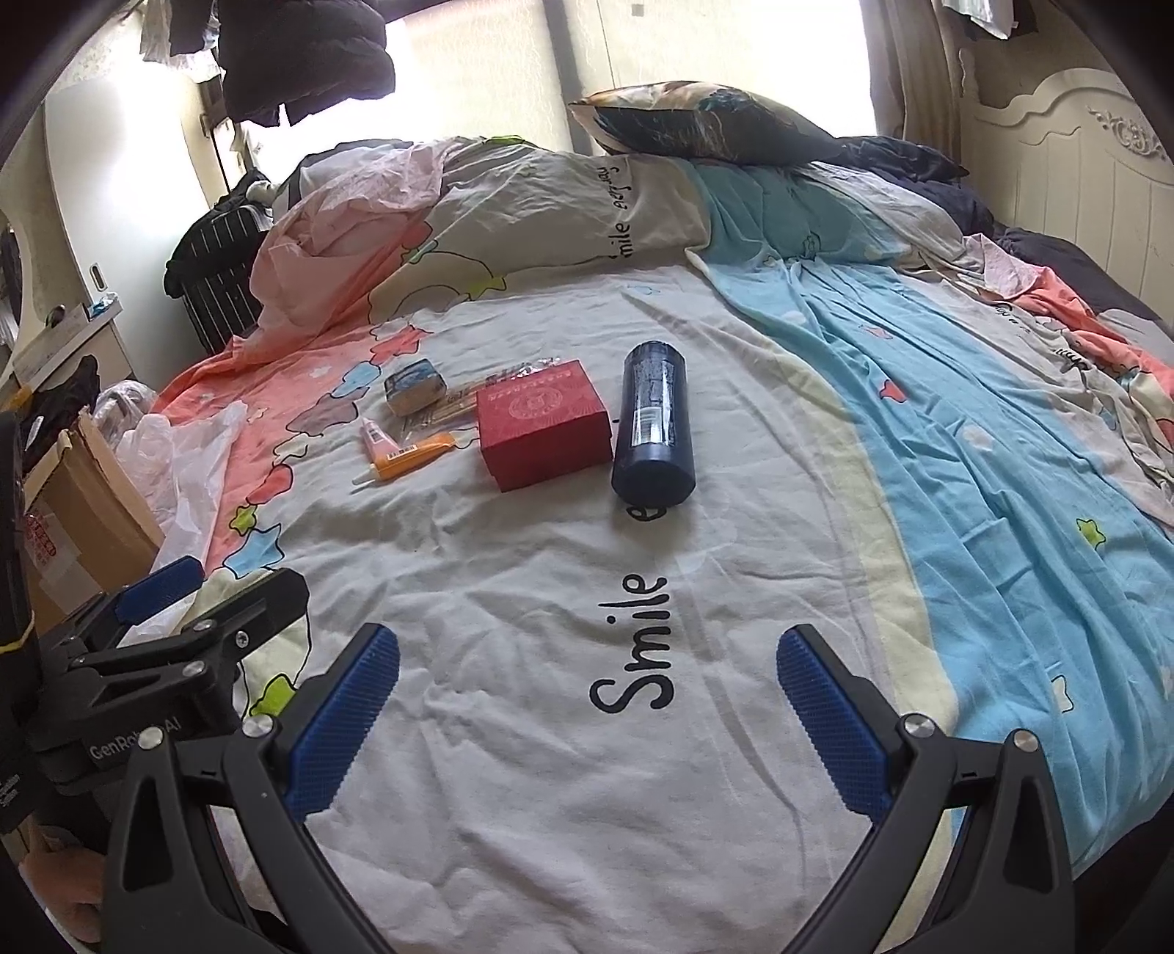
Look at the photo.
Q: which direction does the dark pillow at pixel 705,122 need to be dragged to reach the orange tube, right or left?
A: left
Q: Tell me the move, in the camera's own directions (left/right, up/down, forward/back), that brings the tissue pack at pixel 415,390 to where the red box at pixel 544,434 is. Report lengths in inches.
A: 4.3 right / 2.0 down / 3.3 back
Q: Which side of the image would the dark blue bottle move toward on its way to the tissue pack, the left or the right?
A: left
Q: To get the dark pillow at pixel 705,122 over to the red box at pixel 544,434, would it have to move closer to the camera or farther from the camera?
A: closer
Q: Does the red box at pixel 544,434 measure narrower than 1.7 inches?
A: no
Q: Please state whether the dark pillow at pixel 705,122 is down or up from the orange tube in the image frame.
A: up
Q: For the dark blue bottle to reach the dark pillow at pixel 705,122, which depth direction relative to the camera is needed: farther or closer?
A: farther
Q: The dark pillow at pixel 705,122 is staying where it is; to get the orange tube there, must it go farther from the camera or closer to it?
A: farther
